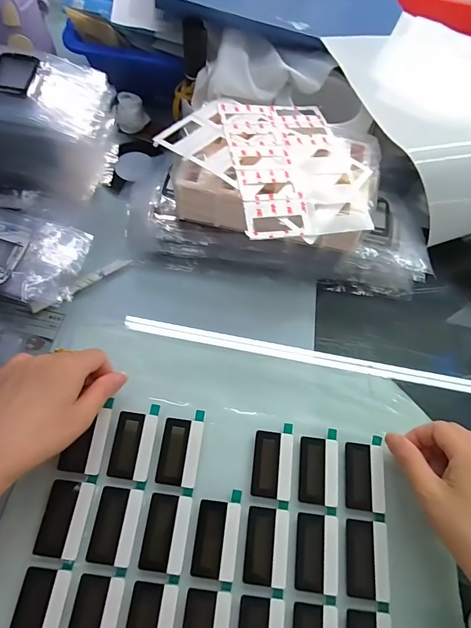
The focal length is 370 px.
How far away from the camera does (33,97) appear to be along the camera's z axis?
31.9 centimetres

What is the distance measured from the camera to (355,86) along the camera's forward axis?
1.208ft

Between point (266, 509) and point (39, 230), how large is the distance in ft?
1.07

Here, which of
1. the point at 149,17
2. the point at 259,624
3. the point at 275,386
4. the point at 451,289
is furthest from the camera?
the point at 451,289

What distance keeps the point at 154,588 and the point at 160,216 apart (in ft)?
1.05

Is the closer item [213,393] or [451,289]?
[213,393]

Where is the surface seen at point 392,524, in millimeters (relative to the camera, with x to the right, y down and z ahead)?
(132, 177, 315)

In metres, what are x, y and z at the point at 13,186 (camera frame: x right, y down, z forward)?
(-0.231, -0.132, 0.389)

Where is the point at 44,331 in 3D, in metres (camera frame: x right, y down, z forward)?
(-0.189, 0.017, 0.372)

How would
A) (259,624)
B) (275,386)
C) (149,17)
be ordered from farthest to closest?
(149,17), (275,386), (259,624)

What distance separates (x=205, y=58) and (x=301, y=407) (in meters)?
0.36

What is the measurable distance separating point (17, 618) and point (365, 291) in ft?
1.34

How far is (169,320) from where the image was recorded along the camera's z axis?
0.42 meters

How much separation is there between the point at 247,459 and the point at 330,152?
0.982 feet

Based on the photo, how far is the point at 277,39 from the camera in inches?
15.33

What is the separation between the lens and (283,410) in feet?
1.15

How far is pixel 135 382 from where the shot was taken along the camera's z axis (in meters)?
0.35

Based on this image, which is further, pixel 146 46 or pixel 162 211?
pixel 146 46

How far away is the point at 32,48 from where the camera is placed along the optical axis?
1.450 ft

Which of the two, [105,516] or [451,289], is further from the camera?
[451,289]

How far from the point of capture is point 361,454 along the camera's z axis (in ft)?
1.11

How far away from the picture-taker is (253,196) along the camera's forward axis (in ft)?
1.04

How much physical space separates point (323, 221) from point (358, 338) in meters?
0.14
